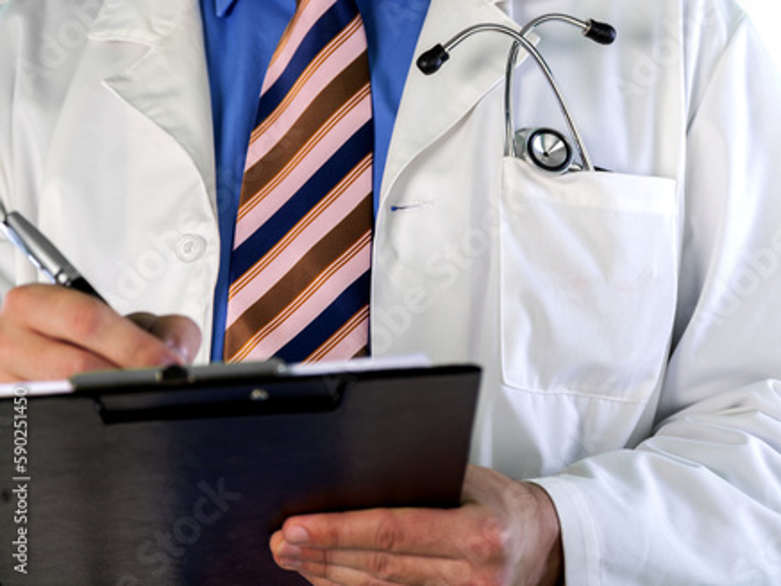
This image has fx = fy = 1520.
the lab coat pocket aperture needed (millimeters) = 118
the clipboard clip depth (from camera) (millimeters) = 728
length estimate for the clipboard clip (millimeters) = 127
